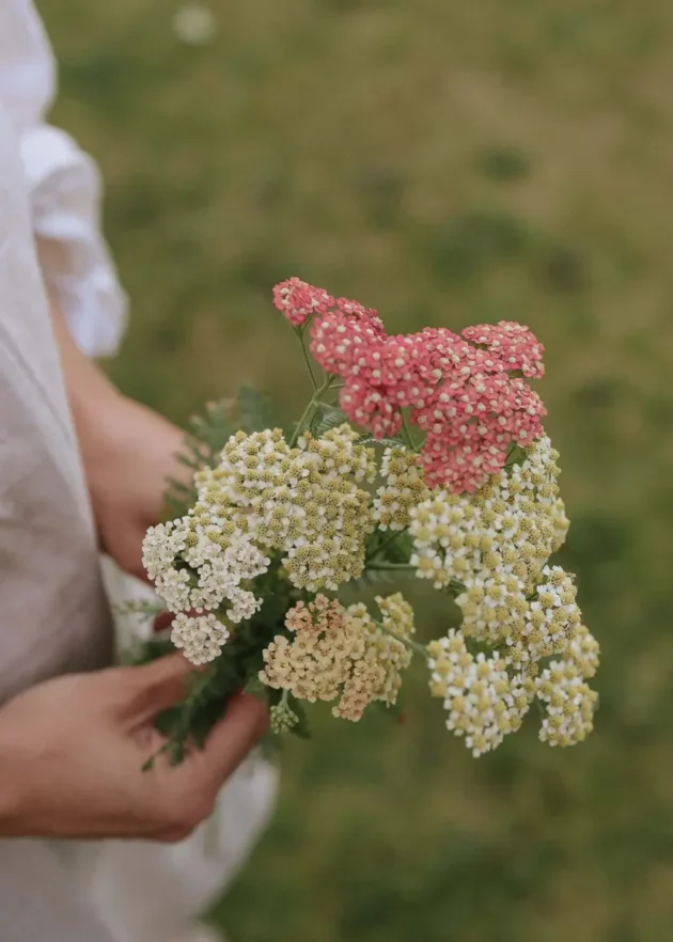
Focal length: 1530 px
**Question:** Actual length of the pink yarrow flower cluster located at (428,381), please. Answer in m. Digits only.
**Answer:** 0.135

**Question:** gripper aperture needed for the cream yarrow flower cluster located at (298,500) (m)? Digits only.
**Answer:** 0.082

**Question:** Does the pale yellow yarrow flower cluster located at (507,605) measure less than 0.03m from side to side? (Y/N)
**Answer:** N.

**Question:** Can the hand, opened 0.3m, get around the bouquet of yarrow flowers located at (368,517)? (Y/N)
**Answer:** Y.

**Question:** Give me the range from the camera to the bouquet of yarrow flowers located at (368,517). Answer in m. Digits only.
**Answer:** 0.737

